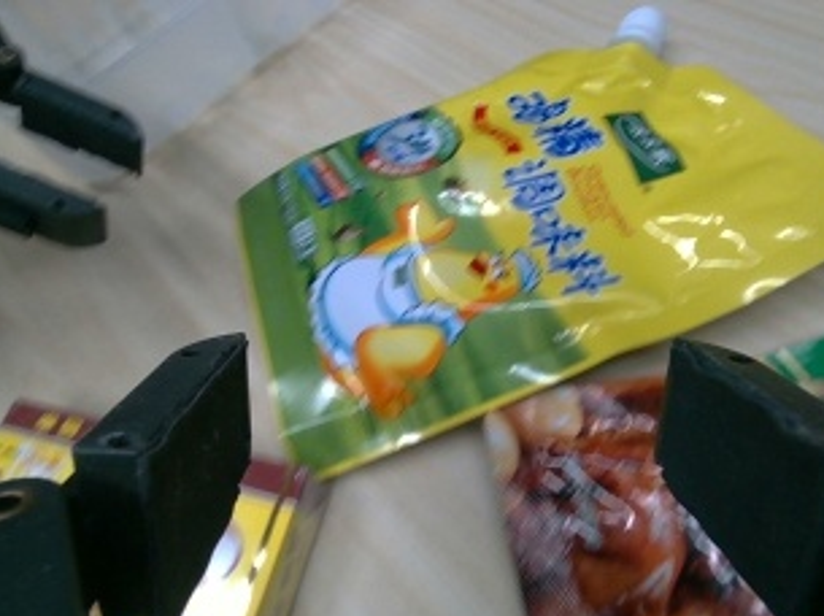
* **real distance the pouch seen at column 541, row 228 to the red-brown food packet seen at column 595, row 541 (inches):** 4.1
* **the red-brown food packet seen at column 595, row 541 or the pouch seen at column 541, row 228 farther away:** pouch
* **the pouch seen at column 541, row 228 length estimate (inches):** 7.9
